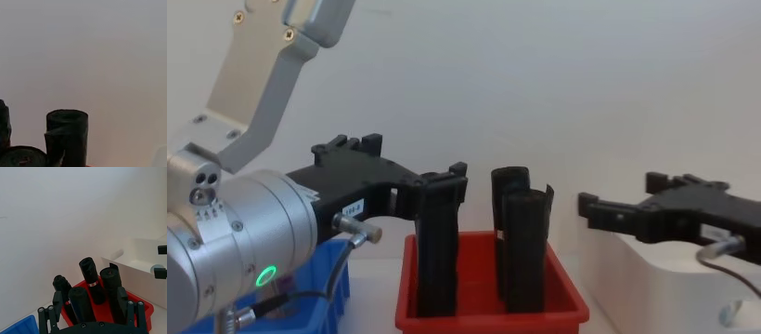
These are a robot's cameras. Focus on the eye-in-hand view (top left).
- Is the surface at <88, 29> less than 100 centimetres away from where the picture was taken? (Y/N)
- Y
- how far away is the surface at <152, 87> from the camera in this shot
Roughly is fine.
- 48 centimetres, roughly.
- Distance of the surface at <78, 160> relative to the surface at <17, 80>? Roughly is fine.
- ~24 centimetres
